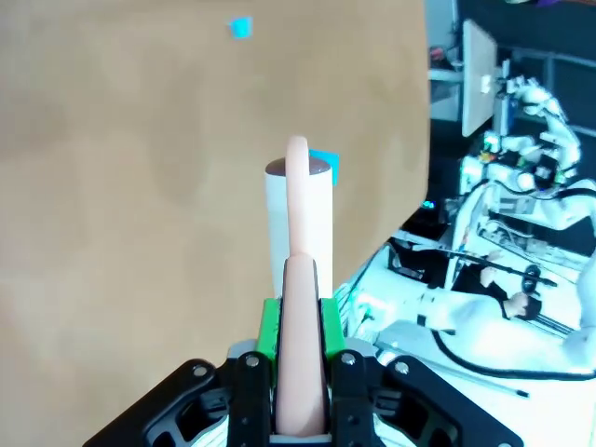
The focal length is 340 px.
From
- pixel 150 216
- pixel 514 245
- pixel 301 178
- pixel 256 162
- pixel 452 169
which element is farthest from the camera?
pixel 514 245

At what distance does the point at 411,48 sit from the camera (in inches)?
25.33

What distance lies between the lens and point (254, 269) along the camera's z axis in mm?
414

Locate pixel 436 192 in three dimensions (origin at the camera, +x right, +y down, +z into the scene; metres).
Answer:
(0.790, -0.207, 1.812)

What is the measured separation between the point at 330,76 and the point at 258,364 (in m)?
0.436

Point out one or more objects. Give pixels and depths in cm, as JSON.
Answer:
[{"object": "teal scrap", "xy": [240, 28], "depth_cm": 30.5}]

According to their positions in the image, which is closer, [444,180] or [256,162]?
[256,162]

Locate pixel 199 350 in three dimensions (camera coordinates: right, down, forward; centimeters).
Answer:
(-11.5, 14.4, 36.9)

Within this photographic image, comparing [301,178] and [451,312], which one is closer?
[301,178]

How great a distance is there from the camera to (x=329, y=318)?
0.409 feet

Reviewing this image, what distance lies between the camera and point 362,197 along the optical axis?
597 mm

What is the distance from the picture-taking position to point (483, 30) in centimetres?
341.2

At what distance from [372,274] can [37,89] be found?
84.5 cm

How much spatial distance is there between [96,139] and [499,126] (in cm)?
413.9

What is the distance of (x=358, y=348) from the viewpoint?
109mm

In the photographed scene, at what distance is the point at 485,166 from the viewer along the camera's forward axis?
161.4 cm

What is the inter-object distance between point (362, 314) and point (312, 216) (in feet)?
2.602

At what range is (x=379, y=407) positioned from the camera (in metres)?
0.095
